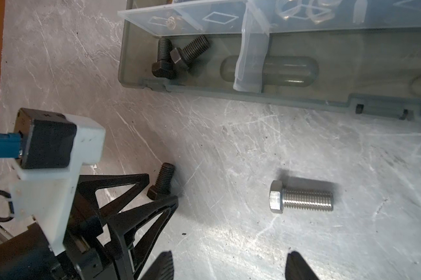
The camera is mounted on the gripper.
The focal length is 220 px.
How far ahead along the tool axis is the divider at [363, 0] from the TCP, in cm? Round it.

9cm forward.

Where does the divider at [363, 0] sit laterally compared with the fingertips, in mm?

Best guess: 85mm to the right.

